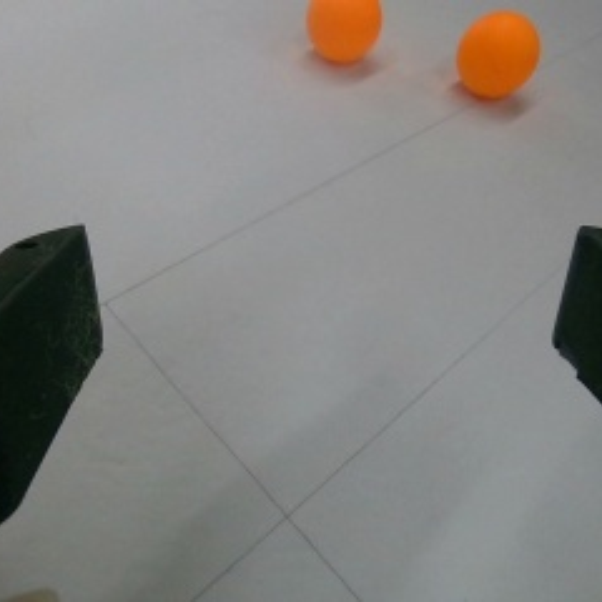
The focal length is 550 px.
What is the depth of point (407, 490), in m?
0.148
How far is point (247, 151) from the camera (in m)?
0.240
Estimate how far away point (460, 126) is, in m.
0.267
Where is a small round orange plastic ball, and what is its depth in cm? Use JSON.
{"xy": [349, 36], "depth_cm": 27.7}
